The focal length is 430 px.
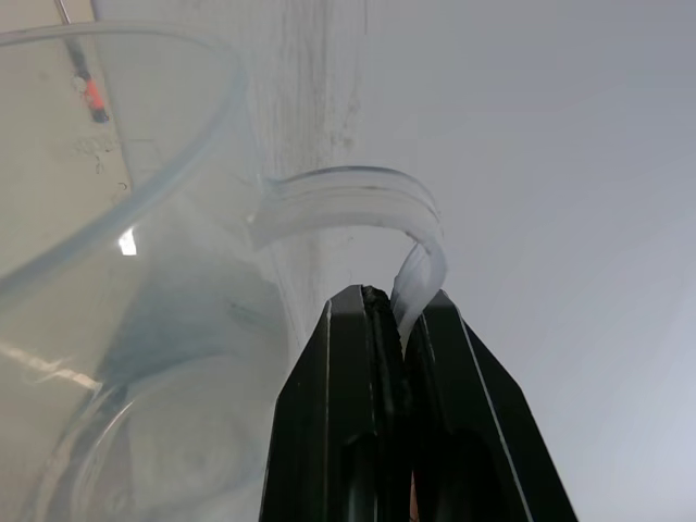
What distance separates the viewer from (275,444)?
0.200 ft

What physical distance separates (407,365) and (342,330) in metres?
0.01

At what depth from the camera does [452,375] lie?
63mm

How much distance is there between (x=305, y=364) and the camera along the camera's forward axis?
6.7 cm

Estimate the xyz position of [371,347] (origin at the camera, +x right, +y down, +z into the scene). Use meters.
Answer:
(0.004, 0.014, 0.068)

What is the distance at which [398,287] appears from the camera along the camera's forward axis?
0.262 feet

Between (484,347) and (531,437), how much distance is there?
1.5 centimetres

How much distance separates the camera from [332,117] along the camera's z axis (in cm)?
51.2

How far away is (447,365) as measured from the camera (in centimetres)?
6.4

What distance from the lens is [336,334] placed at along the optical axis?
69mm

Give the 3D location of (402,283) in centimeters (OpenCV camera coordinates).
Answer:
(1.0, 0.5, 8.0)

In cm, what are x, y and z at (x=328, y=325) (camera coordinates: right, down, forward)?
(-0.3, 1.1, 7.1)

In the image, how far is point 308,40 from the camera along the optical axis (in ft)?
1.55

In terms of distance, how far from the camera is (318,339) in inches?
2.77
